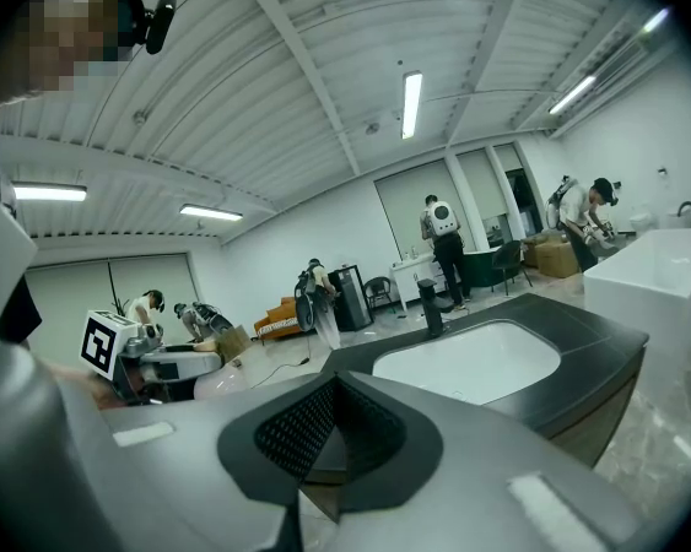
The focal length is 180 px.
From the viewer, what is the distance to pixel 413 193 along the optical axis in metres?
3.394

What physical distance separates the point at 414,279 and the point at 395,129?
96.28 inches

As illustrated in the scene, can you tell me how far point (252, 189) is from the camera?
286.6 centimetres

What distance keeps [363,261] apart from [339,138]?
2.165 meters

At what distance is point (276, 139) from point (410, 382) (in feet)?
8.857

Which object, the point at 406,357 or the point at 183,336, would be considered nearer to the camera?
the point at 406,357

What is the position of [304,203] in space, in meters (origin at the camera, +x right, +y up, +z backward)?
(-0.850, 1.547, -3.738)

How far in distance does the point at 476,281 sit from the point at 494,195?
1915 mm

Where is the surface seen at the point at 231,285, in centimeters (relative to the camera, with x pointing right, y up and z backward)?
(-292.2, -22.2, -430.4)

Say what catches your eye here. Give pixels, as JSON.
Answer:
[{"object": "counter", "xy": [588, 336]}]

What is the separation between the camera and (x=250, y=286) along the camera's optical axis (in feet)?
13.659

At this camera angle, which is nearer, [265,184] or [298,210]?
[265,184]

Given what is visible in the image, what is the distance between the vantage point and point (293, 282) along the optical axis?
12.893 feet

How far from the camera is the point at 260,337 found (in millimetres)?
3695

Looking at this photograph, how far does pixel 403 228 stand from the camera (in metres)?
3.489

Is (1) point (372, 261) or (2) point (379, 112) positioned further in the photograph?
(1) point (372, 261)

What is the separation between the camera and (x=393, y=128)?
2.389 metres

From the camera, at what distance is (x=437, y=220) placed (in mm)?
2335
